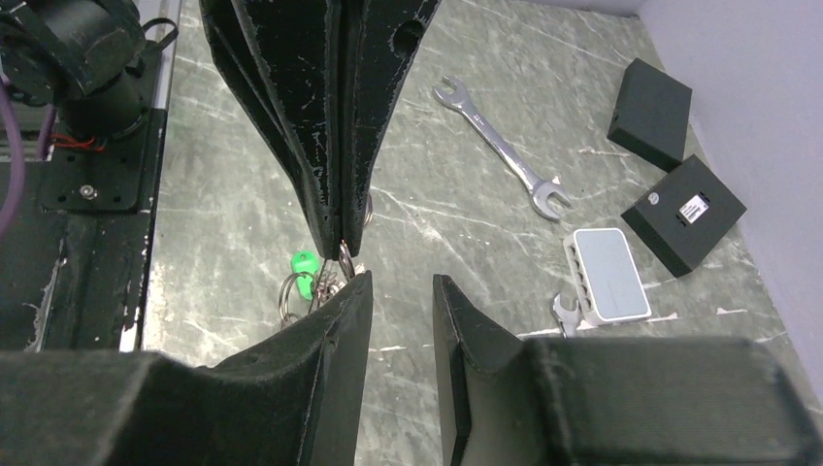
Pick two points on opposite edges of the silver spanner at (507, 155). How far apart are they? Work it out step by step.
Physical span: about 18.5 cm
Edge pixels: (445, 90), (548, 198)
Span in the image = sqrt((548 - 445)^2 + (198 - 90)^2) = 149 px
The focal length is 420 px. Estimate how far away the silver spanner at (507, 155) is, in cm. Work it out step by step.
Depth = focal length * physical span / span in the image = 420 * 18.5 / 149 = 52.1 cm
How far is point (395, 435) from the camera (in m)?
0.357
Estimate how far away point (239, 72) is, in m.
0.132
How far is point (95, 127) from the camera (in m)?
0.367
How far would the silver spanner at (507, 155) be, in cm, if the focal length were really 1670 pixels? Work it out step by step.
Depth = focal length * physical span / span in the image = 1670 * 18.5 / 149 = 207.3 cm
